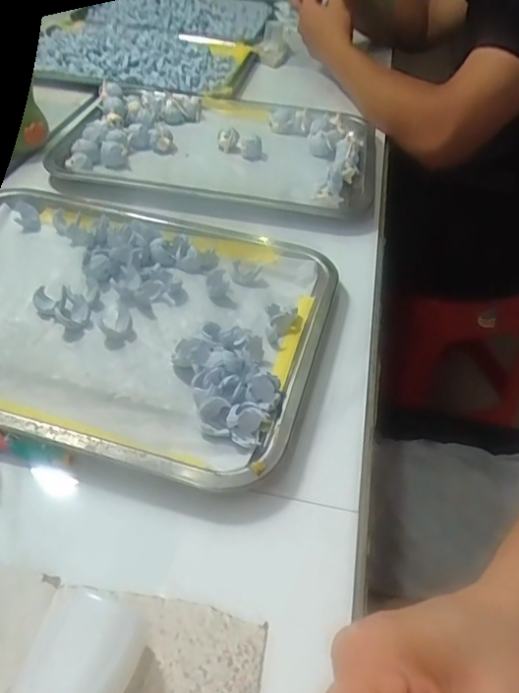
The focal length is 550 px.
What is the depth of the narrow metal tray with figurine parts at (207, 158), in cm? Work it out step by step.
Endpoints: (57, 143), (374, 187)
Physical size ~ 37.6 cm
Size in pixels = sqrt((374 - 57)**2 + (187 - 143)**2) = 320 px
Distance = focal length * physical size / size in pixels = 550 * 37.6 / 320 = 64.6 cm
